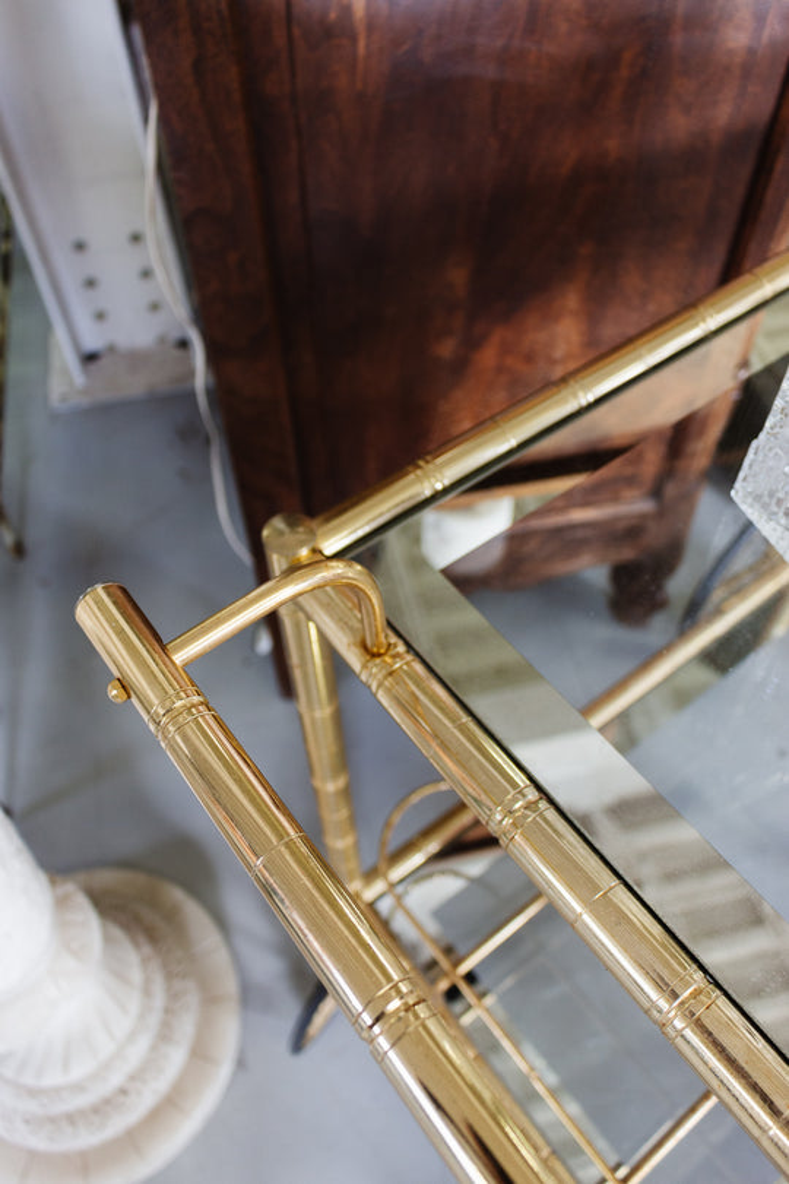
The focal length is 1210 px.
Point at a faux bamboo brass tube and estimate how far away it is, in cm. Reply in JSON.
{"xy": [316, 699], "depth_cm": 78.8}
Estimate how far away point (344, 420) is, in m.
1.12
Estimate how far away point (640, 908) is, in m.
0.62
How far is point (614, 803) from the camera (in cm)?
66.4
